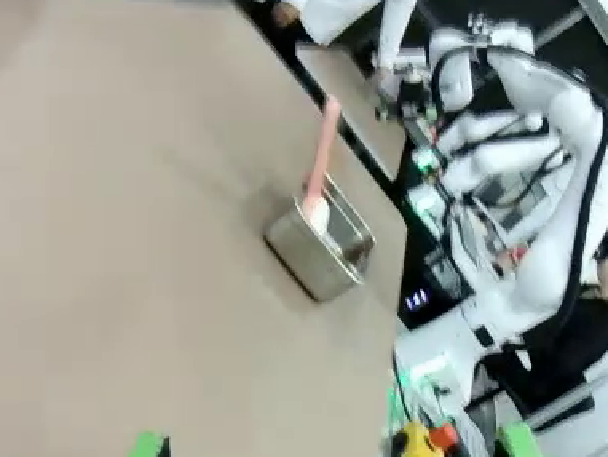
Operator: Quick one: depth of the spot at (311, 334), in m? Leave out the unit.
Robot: 0.584
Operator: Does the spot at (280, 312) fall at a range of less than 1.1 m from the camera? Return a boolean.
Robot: True
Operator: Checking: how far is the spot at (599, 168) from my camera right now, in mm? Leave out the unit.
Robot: 969
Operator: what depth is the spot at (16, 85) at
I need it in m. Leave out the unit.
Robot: 0.422
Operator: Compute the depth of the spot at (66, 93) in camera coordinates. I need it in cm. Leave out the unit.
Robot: 47.6
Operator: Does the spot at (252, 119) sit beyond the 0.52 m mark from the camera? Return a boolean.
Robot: True
